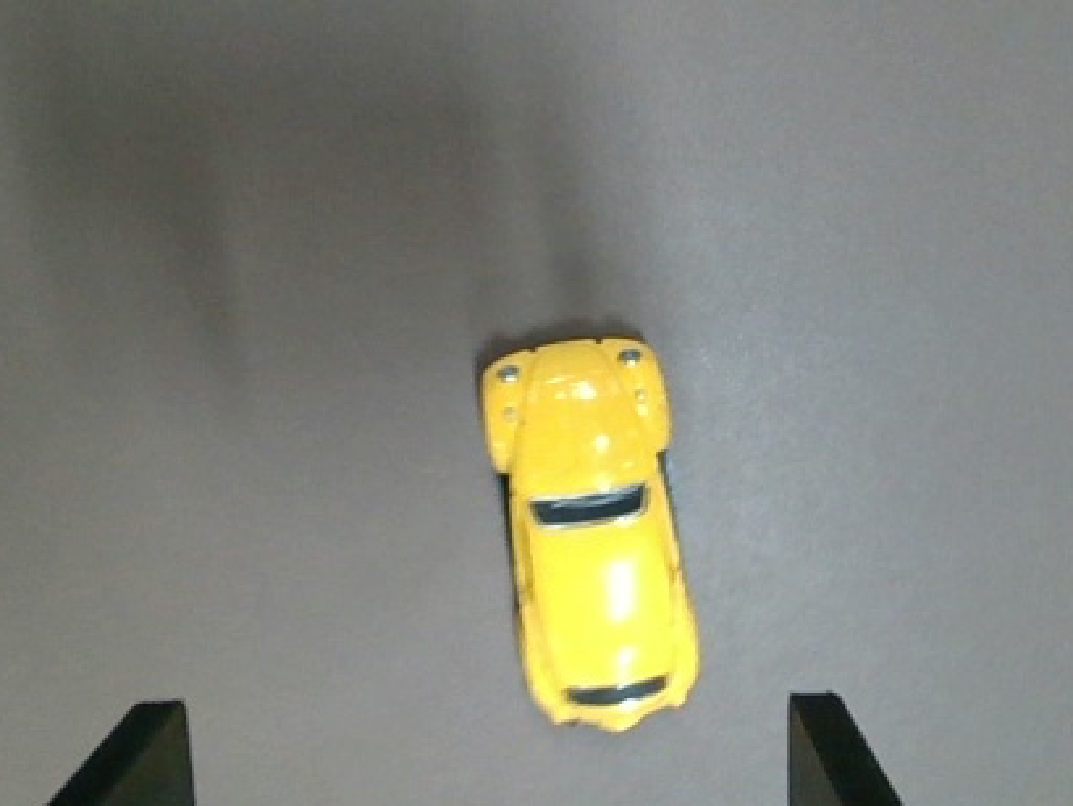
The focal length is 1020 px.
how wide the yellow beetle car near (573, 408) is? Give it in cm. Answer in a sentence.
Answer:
The real-world width of the yellow beetle car near (573, 408) is close to 3.7 cm.
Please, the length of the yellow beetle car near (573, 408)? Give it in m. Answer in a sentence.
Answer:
The physical length of the yellow beetle car near (573, 408) comes to roughly 0.093 m.
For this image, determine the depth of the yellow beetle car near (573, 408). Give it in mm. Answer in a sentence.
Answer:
Along the camera's viewing axis, the yellow beetle car near (573, 408) is 225 mm out.
